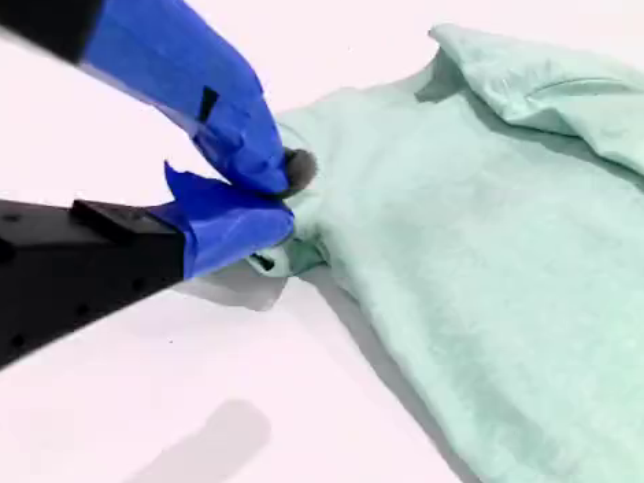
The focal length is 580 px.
Input: Could you work out the distance between the surface at column 522, row 14 and the surface at column 411, row 309? Measure in mm. Answer in JSON.
Output: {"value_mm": 316}
Input: Could you work out the distance between the surface at column 62, row 463 and the surface at column 143, row 479? Measure in mm. Answer in JSON.
Output: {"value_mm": 20}
Input: Could you work out the distance between the surface at column 81, row 163 and the surface at column 181, row 387? Measure in mm. Answer in JSON.
Output: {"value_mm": 165}
Input: Depth reading at the surface at column 181, row 387? Measure in mm. Answer in JSON.
Output: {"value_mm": 146}
Input: i need the depth for the surface at column 411, row 309
Measure in mm. Answer in JSON.
Output: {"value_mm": 149}
Input: Give the depth of the surface at column 62, row 463 relative to the camera. Measure in mm. Answer in JSON.
Output: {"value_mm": 133}
Input: Is the surface at column 143, row 479 or the surface at column 539, row 24 the nearer one? Answer in JSON.
Output: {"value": "surface at column 143, row 479"}
